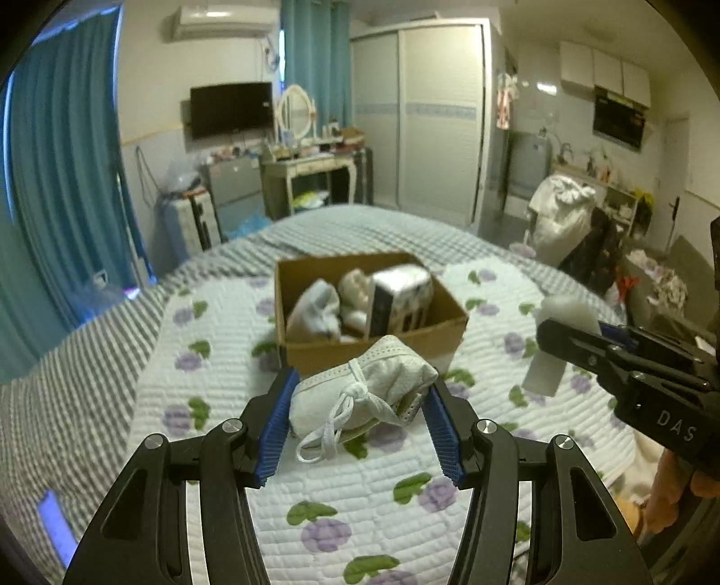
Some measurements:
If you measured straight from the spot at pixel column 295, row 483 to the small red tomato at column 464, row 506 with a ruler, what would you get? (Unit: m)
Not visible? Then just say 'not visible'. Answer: not visible
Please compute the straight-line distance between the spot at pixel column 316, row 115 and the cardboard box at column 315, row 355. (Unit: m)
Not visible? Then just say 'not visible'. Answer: 2.702 metres
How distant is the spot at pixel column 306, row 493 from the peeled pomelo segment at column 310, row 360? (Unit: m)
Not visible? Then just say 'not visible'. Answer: not visible
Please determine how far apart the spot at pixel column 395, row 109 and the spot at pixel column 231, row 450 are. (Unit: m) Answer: 2.881 metres
